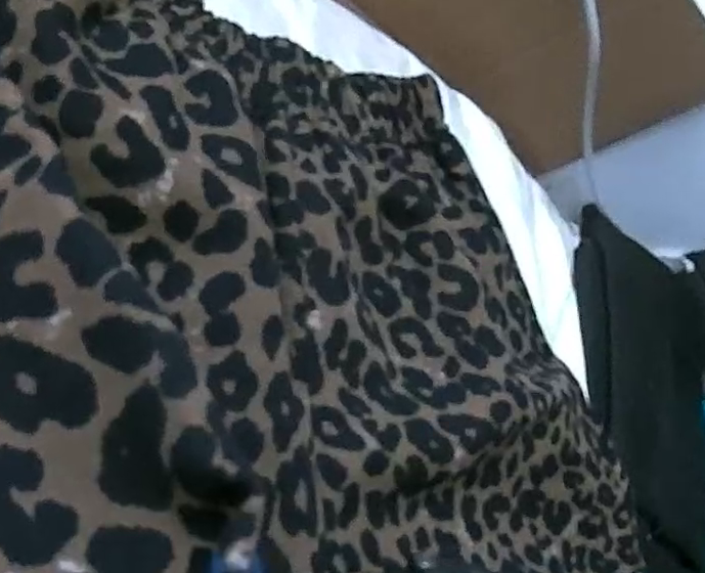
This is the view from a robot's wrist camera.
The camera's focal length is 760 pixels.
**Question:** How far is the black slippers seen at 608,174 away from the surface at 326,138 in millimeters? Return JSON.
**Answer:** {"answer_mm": null}

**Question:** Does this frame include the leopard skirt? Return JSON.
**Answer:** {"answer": true}

